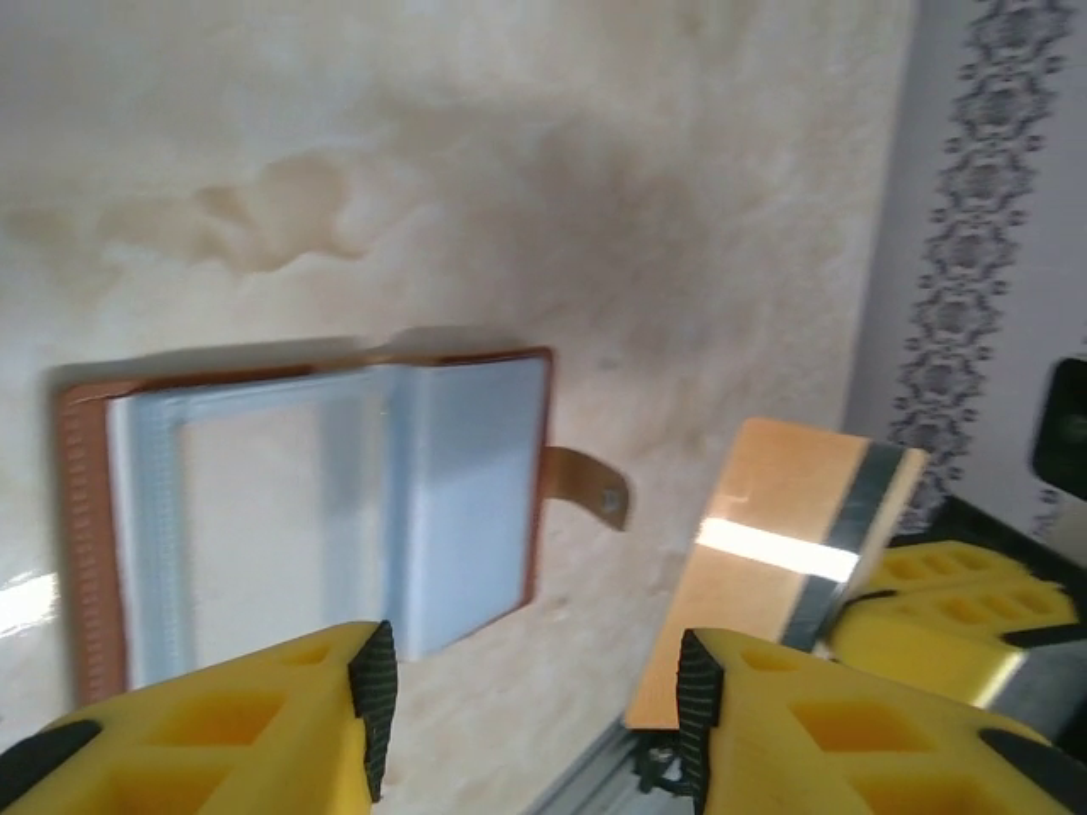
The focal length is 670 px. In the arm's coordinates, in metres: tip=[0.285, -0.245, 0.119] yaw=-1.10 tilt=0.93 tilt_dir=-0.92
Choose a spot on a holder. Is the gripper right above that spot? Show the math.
Holder: at (323, 510)
Going straight down, the gripper lands at: (199, 483)
Offset right in the image ≈ 0.030 m
Offset up in the image ≈ -0.016 m
Image right, in the arm's axes = (cos(yaw), sin(yaw)) = (cos(-1.10), sin(-1.10)) = (0.454, -0.891)
Image up, in the arm's axes = (-sin(yaw), cos(yaw)) = (0.891, 0.454)
Move = offset right · image right + offset up · image up = 0.030 · (0.454, -0.891) + (-0.016) · (0.891, 0.454) = (-0.001, -0.034) m
Goal = tip + move = (0.285, -0.245) + (-0.001, -0.034) = (0.284, -0.279) m
Distance to move = √((-0.001)² + (-0.034)²) = 0.034 m
Lined up (within 0.02 m)? 0.034 ≥ 0.02, so no
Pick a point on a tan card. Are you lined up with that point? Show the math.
Tan card: at (775, 559)
Going straight down, the gripper lands at: (199, 483)
Offset right in the image ≈ 0.081 m
Offset up in the image ≈ -0.018 m
Image right, in the arm's axes = (cos(yaw), sin(yaw)) = (cos(-1.10), sin(-1.10)) = (0.454, -0.891)
Image up, in the arm's axes = (-sin(yaw), cos(yaw)) = (0.891, 0.454)
Move = offset right · image right + offset up · image up = 0.081 · (0.454, -0.891) + (-0.018) · (0.891, 0.454) = (0.021, -0.080) m
Goal = tip + move = (0.285, -0.245) + (0.021, -0.080) = (0.306, -0.325) m
Distance to move = √(0.021² + (-0.080)²) = 0.083 m
Lined up (within 0.02 m)? 0.083 ≥ 0.02, so no
